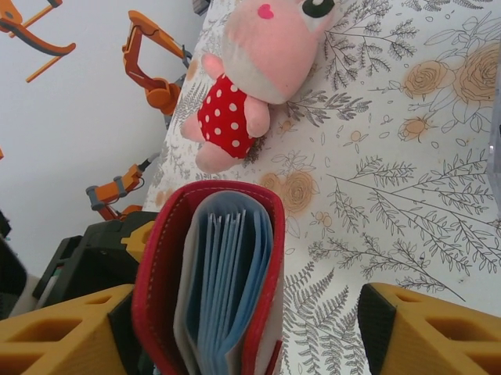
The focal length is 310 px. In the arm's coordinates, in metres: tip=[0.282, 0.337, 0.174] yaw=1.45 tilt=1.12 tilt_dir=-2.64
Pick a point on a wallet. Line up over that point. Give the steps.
Wallet: at (207, 300)
Going straight down, the gripper lands at: (253, 299)
Error right in the image: about 0.001 m
Error up in the image: about 0.000 m
Image right, in the arm's axes = (cos(yaw), sin(yaw)) = (cos(1.45), sin(1.45)) = (0.121, 0.993)
Image up, in the arm's axes = (-sin(yaw), cos(yaw)) = (-0.993, 0.121)
Move = error right * image right + error up * image up = 0.001 * (0.121, 0.993) + 0.000 * (-0.993, 0.121) = (0.000, 0.001) m
Target = tip + move = (0.282, 0.337) + (0.000, 0.001) = (0.282, 0.338) m
Length of the move = sqrt(0.000^2 + 0.001^2) = 0.001 m
Lined up already (within 0.02 m)? 0.001 < 0.02, so yes
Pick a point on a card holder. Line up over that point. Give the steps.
Card holder: at (159, 281)
Going straight down, the gripper lands at: (253, 299)
Error right in the image: about -0.010 m
Error up in the image: about 0.005 m
Image right, in the arm's axes = (cos(yaw), sin(yaw)) = (cos(1.45), sin(1.45)) = (0.121, 0.993)
Image up, in the arm's axes = (-sin(yaw), cos(yaw)) = (-0.993, 0.121)
Move = error right * image right + error up * image up = -0.010 * (0.121, 0.993) + 0.005 * (-0.993, 0.121) = (-0.006, -0.009) m
Target = tip + move = (0.282, 0.337) + (-0.006, -0.009) = (0.276, 0.328) m
Length of the move = sqrt((-0.006)^2 + (-0.009)^2) = 0.011 m
Lined up already (within 0.02 m)? 0.011 < 0.02, so yes
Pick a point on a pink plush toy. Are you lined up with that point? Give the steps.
Pink plush toy: at (270, 35)
Going straight down, the gripper lands at: (253, 299)
Error right in the image: about -0.070 m (as if seen from straight overhead; perspective puts the point's pixel right of the landing spot)
Error up in the image: about 0.218 m
Image right, in the arm's axes = (cos(yaw), sin(yaw)) = (cos(1.45), sin(1.45)) = (0.121, 0.993)
Image up, in the arm's axes = (-sin(yaw), cos(yaw)) = (-0.993, 0.121)
Move = error right * image right + error up * image up = -0.070 * (0.121, 0.993) + 0.218 * (-0.993, 0.121) = (-0.225, -0.043) m
Target = tip + move = (0.282, 0.337) + (-0.225, -0.043) = (0.057, 0.294) m
Length of the move = sqrt((-0.225)^2 + (-0.043)^2) = 0.229 m
Lined up (within 0.02 m)? 0.229 >= 0.02, so no
